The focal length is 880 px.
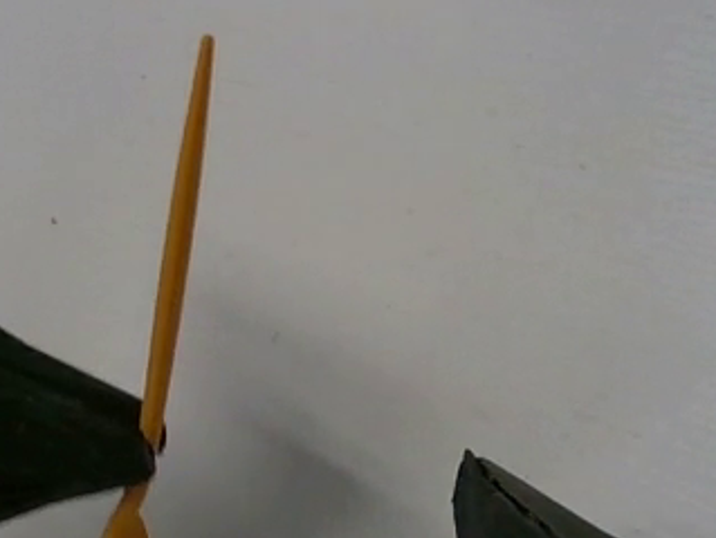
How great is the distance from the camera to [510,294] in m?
0.293

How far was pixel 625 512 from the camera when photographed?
10.05 inches

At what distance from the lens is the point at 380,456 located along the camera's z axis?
315 mm

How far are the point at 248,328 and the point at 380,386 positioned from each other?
77 mm

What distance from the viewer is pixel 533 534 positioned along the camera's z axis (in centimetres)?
11.1

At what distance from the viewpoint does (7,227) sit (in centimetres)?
53.0

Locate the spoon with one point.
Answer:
(171, 279)

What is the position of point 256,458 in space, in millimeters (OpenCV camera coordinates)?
(-42, 78, 355)

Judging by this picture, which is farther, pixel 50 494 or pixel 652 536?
pixel 652 536

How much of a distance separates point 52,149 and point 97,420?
33.8 cm

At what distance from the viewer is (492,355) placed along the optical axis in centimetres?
29.3

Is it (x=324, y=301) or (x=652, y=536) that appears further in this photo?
(x=324, y=301)

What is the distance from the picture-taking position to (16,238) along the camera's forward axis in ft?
1.709

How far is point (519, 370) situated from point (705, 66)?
0.101 metres

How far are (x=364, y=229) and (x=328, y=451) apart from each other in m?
0.085

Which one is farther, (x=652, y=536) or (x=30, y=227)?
(x=30, y=227)

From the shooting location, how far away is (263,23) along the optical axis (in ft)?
1.301

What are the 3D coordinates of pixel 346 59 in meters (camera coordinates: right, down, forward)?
(-0.005, -0.081, 0.360)
